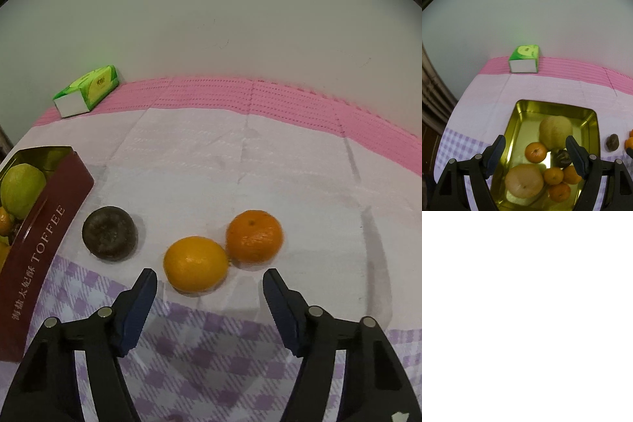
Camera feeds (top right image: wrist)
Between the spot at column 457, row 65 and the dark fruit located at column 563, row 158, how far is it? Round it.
Around 0.75 m.
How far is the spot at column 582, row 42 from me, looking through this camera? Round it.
Around 0.30 m.
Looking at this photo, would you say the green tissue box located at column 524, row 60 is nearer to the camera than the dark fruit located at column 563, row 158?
Nope.
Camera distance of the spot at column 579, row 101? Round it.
Around 0.25 m.
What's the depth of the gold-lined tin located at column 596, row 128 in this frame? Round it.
Around 0.16 m.
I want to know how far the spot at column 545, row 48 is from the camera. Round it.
Around 0.37 m.
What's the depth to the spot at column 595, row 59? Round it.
Around 0.33 m.
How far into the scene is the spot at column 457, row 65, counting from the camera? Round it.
Around 0.51 m.
